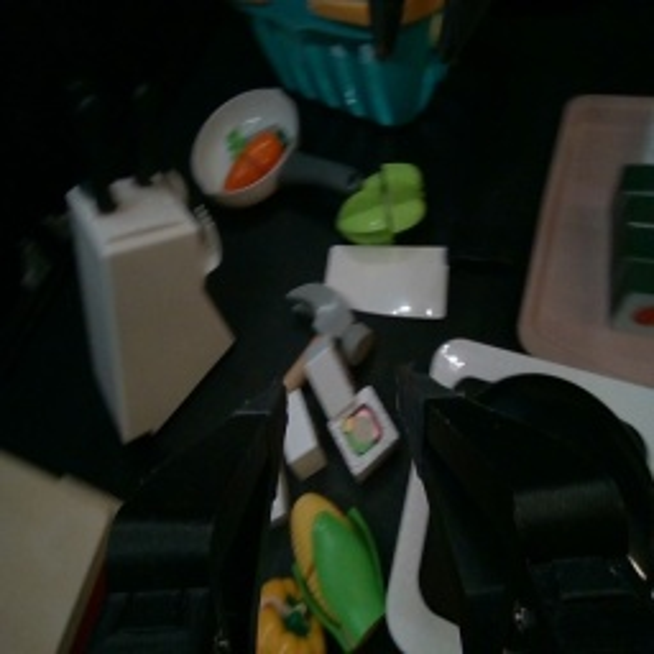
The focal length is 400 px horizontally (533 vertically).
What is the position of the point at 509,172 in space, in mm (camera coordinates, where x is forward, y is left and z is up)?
(325, -148, 96)

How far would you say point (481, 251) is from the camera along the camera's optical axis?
0.305 m

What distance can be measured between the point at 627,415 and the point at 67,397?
16.33 inches

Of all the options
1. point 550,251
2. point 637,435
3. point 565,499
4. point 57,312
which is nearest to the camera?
point 565,499

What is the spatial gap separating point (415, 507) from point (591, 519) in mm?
180

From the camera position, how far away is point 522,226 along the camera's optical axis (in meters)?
0.306

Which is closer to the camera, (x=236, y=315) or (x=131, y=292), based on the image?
(x=131, y=292)

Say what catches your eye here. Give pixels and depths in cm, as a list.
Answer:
- teal basket [356,65]: 31.7 cm

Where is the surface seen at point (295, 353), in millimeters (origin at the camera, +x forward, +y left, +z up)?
(308, 26, -14)

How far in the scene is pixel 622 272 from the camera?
0.249m

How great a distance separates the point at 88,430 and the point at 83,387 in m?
0.034

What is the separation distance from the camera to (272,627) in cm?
22.0

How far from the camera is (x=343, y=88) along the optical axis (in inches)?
13.62

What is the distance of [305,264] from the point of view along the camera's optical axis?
336 millimetres

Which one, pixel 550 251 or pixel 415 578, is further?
pixel 550 251

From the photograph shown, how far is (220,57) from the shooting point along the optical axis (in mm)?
469

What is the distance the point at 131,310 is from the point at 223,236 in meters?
0.127

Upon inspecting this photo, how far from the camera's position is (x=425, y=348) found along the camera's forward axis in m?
0.288
